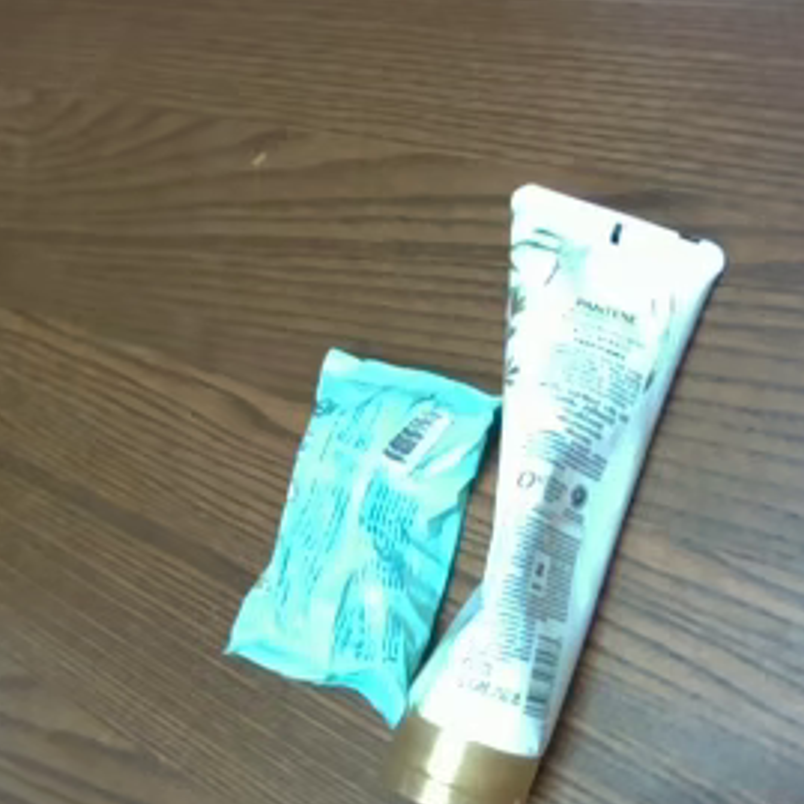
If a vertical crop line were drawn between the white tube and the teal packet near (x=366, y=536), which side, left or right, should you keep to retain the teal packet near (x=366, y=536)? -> left
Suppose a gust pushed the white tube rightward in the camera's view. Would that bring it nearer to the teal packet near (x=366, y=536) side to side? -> no
